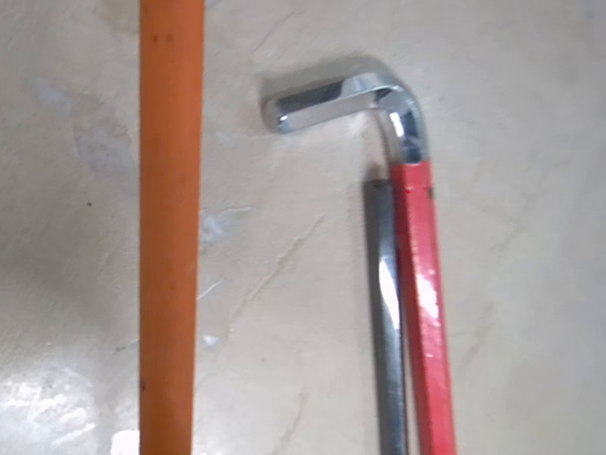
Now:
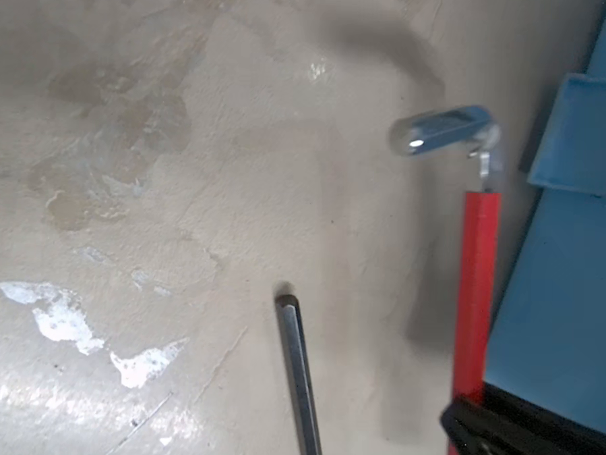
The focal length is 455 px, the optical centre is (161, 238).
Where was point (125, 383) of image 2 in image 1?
hidden
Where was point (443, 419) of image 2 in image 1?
moved
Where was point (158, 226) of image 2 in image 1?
[228, 53]
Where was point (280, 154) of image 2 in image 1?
out of view
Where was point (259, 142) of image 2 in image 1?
out of view
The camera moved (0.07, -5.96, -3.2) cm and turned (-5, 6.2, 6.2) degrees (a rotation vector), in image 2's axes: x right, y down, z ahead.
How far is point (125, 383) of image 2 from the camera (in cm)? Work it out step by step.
In image 1: hidden, so can't triangulate
Depth by eye: about 17.1 cm
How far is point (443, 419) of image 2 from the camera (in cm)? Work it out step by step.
In image 1: it moved, so can't triangulate
Depth by eye: about 18.4 cm
